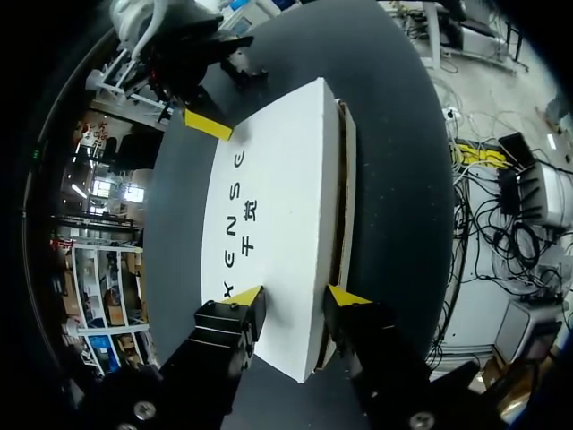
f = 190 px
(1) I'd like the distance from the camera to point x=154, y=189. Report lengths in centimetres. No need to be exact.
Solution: Approximately 46 cm.
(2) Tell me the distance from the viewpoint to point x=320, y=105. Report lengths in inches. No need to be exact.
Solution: The camera is 4 in from point x=320, y=105.
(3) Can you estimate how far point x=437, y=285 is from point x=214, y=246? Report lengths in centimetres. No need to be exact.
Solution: The distance is about 19 cm.
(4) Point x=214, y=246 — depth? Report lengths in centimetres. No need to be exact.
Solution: Approximately 16 cm.
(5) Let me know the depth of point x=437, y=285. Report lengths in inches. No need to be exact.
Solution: 4 in, roughly.
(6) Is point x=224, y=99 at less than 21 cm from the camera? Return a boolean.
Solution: False
